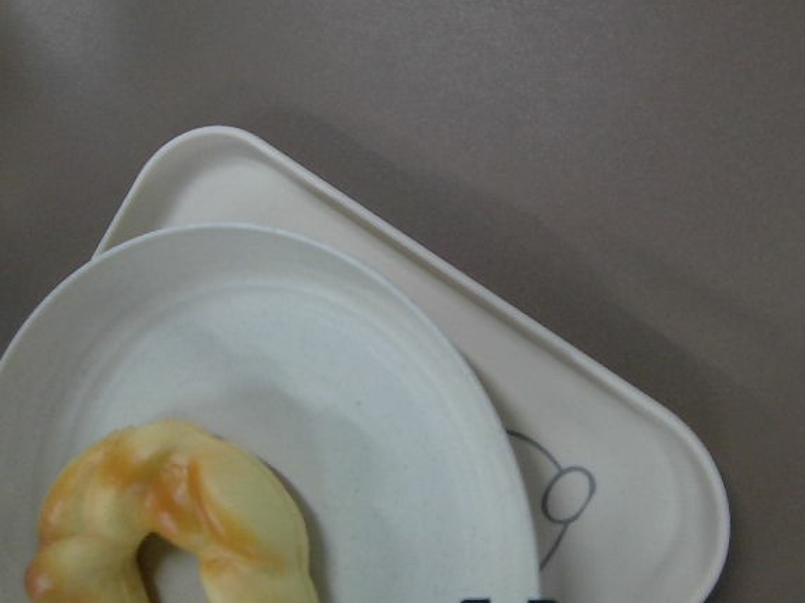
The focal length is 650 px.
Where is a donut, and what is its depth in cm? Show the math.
Position in the image: (166, 480)
Edge pixels: (40, 520), (303, 520)
Size in the image = 303 - 40 = 263 px
Actual size ≈ 8.6 cm
Depth = focal length × actual size / size in the image = 650 × 8.6 / 263 = 21.3 cm
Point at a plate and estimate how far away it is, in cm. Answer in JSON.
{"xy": [255, 333], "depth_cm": 21.6}
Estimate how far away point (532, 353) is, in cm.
20.1
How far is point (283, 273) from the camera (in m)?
0.21
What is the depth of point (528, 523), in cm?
16.8
